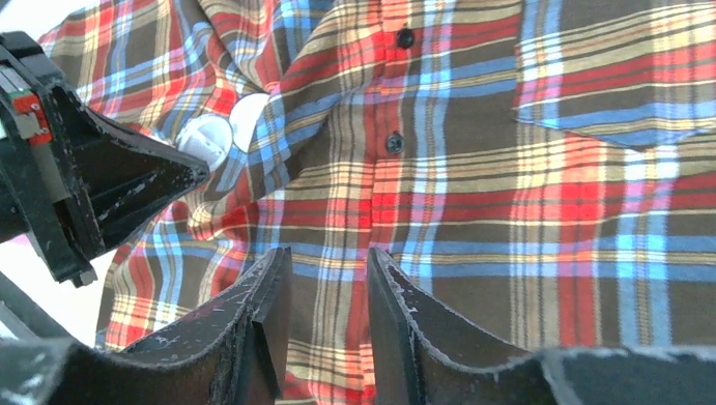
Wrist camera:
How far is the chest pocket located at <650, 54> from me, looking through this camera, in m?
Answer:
0.230 m
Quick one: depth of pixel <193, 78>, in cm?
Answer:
38.8 cm
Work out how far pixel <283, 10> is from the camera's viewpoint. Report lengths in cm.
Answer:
30.6 cm
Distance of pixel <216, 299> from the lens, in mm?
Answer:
97 mm
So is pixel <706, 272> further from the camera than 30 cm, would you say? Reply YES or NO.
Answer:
NO
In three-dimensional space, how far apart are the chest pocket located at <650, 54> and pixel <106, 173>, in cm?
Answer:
27.8 cm
